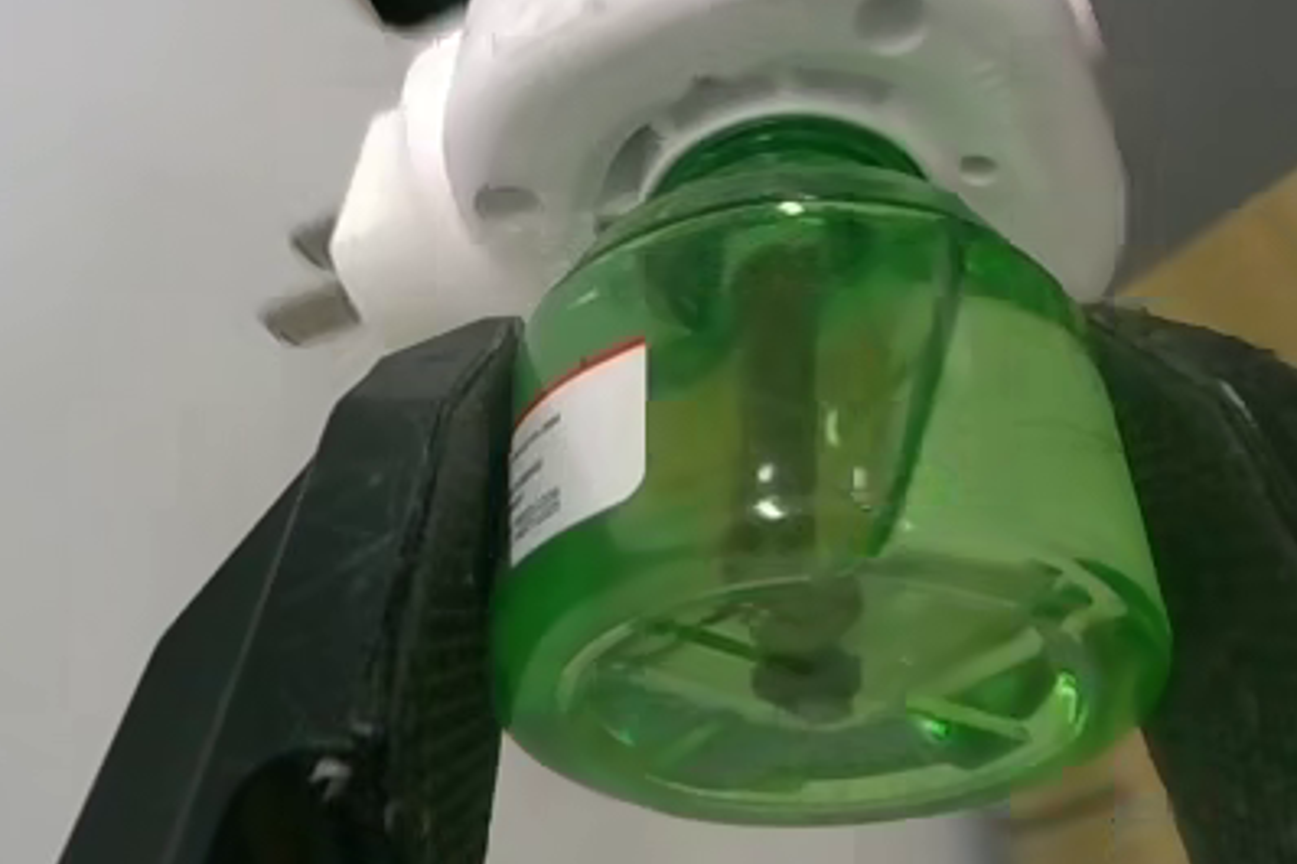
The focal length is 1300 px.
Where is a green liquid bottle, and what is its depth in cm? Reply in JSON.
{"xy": [816, 503], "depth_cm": 6.9}
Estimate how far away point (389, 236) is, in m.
0.130
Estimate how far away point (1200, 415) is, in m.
0.075
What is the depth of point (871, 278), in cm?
7.7
